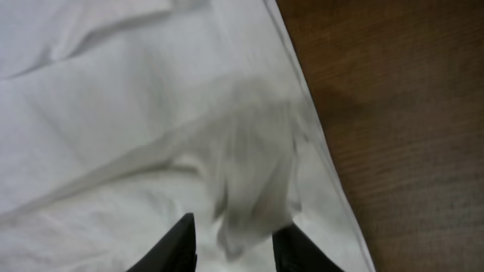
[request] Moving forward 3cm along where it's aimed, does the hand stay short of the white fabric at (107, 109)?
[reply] Yes.
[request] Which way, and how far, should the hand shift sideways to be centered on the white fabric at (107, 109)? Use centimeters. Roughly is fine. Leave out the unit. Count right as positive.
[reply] -8
